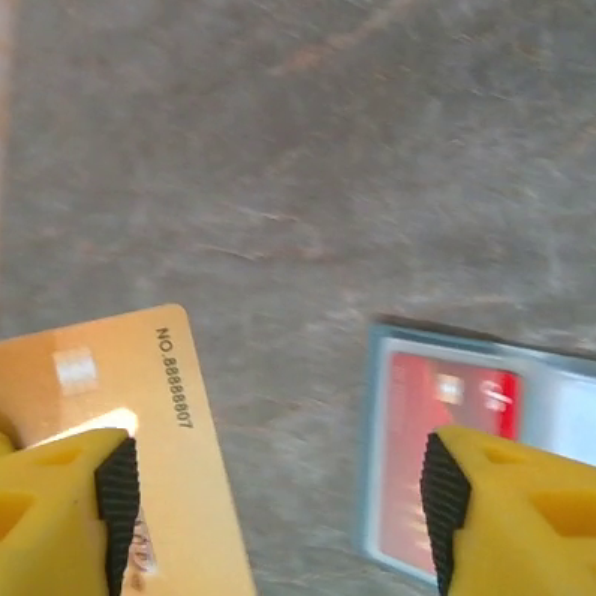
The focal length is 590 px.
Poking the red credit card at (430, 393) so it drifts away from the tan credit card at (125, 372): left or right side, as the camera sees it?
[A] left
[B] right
A
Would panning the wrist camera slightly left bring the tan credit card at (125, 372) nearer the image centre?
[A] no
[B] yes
B
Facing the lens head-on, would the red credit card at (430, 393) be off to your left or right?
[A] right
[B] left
B
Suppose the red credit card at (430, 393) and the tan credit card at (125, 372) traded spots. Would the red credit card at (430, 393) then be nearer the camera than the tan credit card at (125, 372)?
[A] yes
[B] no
A
